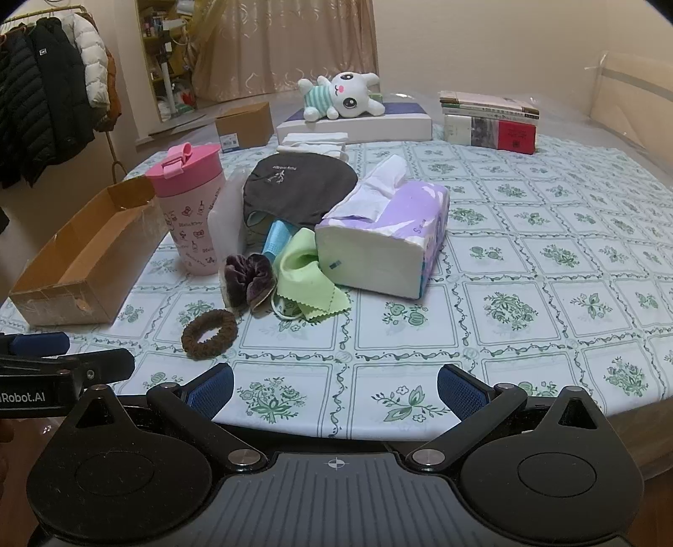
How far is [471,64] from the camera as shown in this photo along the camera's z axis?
44.33 inches

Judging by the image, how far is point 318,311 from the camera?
0.28 metres

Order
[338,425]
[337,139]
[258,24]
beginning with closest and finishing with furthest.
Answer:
[338,425] < [337,139] < [258,24]

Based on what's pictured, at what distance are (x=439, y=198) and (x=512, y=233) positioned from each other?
0.13 metres

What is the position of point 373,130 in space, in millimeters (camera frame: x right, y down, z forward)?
(87, -358, 634)

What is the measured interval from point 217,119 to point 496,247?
0.72 m

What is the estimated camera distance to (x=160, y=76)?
1490 mm

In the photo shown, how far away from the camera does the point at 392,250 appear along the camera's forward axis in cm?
25.1

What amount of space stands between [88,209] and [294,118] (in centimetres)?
54.4

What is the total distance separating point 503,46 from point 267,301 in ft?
5.46

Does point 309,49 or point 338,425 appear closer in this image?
point 338,425

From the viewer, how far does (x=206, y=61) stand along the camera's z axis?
1.77m

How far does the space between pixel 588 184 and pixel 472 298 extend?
473 millimetres

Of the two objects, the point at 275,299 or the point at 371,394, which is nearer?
the point at 371,394

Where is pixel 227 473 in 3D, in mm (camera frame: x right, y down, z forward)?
(-22, 37, 53)

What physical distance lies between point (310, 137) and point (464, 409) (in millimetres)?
417

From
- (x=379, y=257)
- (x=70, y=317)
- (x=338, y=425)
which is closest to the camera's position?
(x=338, y=425)

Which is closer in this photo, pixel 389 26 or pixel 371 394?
pixel 371 394

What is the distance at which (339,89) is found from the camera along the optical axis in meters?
0.60

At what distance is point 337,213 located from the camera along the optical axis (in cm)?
28.0

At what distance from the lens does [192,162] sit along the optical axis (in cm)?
27.3

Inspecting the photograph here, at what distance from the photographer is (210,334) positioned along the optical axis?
0.28 meters

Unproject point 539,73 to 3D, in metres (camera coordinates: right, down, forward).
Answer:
(1.048, -1.114, 1.065)
